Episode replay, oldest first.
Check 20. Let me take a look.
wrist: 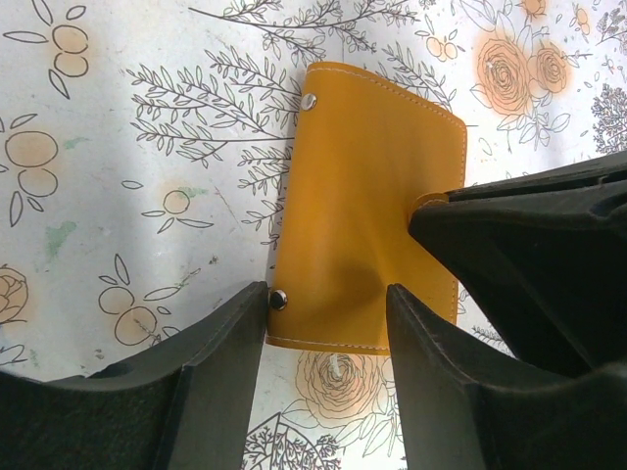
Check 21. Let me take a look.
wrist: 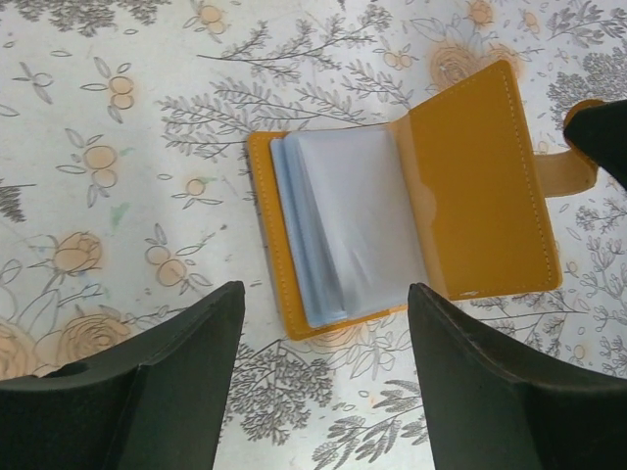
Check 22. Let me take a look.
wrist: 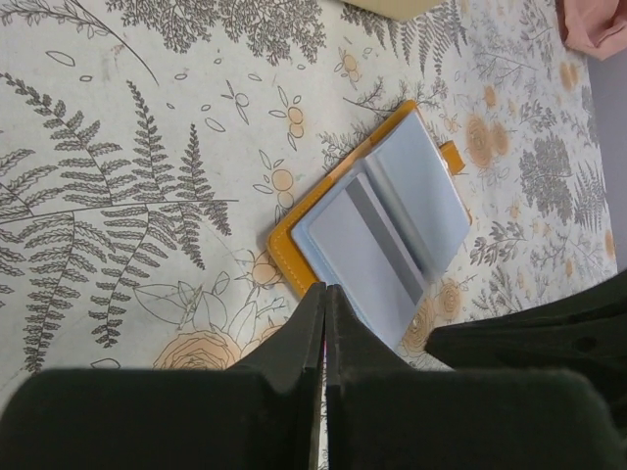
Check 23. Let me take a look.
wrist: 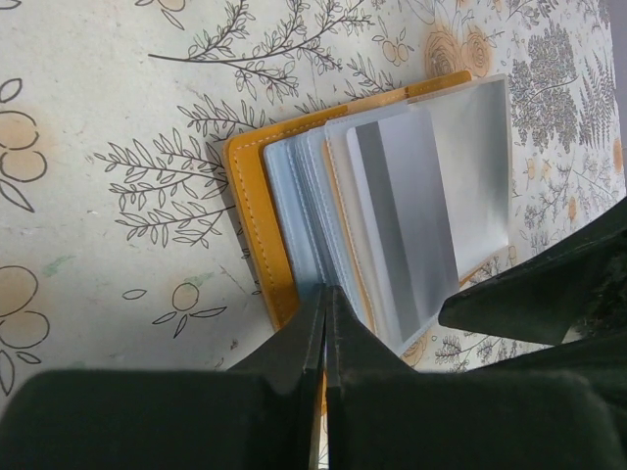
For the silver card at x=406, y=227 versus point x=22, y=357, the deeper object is the silver card at x=406, y=227.
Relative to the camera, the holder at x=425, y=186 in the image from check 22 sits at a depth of 268 mm.
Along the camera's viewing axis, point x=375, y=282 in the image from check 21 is 207 mm out.
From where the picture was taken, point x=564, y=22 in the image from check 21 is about 307 mm away.
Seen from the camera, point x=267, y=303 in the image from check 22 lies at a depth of 195 mm.
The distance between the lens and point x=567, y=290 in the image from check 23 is 160 mm.
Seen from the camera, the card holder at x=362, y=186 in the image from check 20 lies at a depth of 158 mm.
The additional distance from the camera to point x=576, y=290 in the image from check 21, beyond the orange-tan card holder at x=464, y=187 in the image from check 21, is 71 mm.
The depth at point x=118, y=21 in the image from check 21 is 206 mm.
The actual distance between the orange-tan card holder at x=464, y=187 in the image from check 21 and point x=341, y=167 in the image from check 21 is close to 60 mm.
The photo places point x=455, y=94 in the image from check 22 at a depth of 330 mm.
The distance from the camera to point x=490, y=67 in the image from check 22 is 377 mm.
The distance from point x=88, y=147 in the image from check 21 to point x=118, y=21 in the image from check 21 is 65 mm.
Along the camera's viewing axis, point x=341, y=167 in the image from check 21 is 211 mm out.
